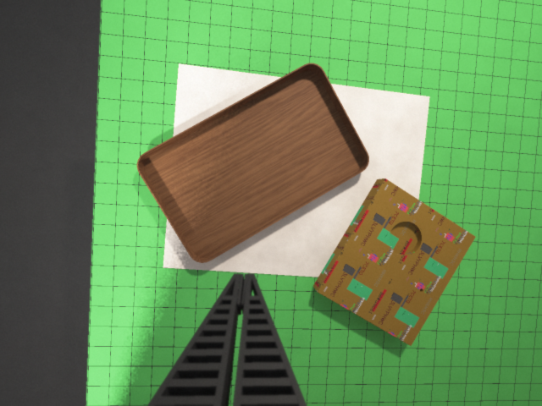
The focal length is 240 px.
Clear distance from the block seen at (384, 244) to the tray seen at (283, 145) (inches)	1.2
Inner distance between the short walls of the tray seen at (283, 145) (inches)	10.9
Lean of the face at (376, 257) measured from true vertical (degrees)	90
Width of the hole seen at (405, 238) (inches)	1.9
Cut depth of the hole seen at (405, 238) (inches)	0.3
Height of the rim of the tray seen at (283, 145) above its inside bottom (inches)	0.7
